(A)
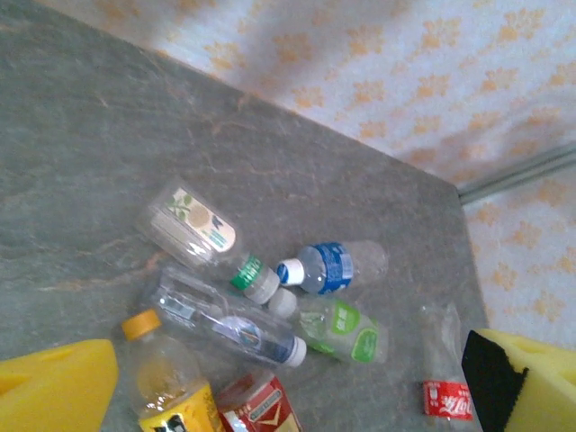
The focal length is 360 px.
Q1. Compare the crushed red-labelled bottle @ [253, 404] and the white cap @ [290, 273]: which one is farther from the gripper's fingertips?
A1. The white cap

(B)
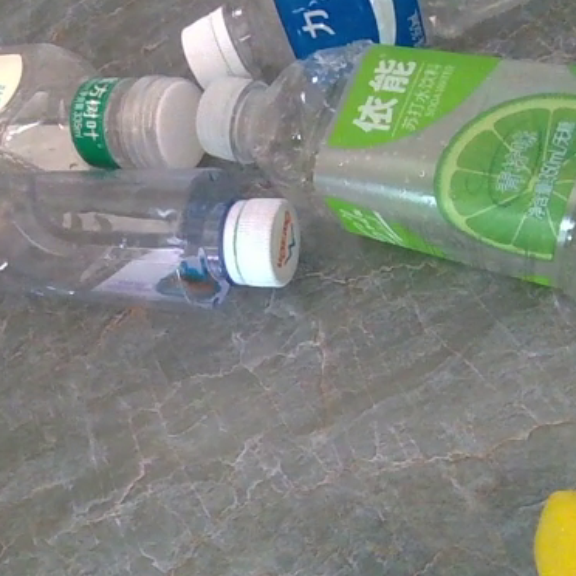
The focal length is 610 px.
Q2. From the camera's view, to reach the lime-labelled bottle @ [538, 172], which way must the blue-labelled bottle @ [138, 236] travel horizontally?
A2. Right

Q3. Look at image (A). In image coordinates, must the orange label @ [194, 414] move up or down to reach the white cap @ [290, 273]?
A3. Up

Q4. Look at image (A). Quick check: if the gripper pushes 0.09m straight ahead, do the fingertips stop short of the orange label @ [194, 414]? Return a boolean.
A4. True

